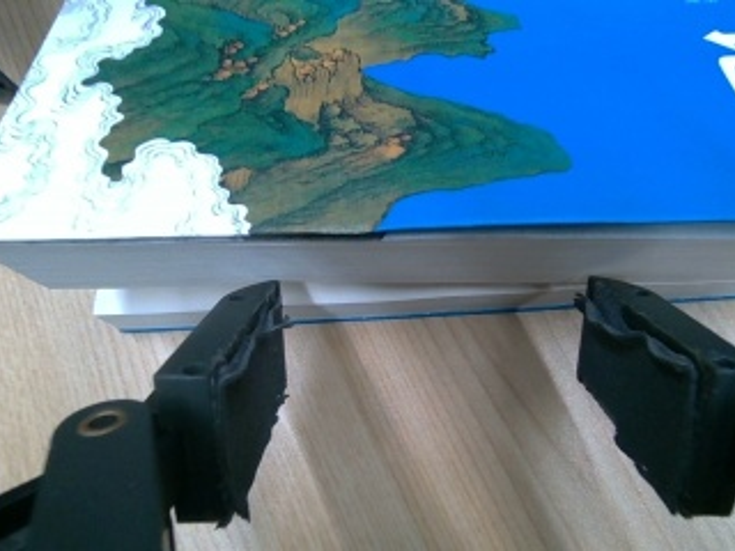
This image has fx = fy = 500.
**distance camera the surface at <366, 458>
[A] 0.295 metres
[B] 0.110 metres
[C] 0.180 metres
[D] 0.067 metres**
[B]

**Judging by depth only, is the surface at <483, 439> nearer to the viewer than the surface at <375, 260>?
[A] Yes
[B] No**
[B]

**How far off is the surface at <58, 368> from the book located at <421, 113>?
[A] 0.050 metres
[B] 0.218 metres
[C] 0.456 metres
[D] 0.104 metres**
[D]

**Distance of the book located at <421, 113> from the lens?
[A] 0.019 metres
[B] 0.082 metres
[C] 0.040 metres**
[B]

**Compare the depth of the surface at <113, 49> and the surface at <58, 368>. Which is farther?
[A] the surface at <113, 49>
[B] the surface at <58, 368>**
[B]

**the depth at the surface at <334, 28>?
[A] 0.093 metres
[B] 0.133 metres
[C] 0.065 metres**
[A]

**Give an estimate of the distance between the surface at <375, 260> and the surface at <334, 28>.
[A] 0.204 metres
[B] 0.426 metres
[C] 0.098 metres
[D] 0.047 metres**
[D]

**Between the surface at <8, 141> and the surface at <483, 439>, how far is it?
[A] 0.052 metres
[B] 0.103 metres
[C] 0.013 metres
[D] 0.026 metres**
[B]

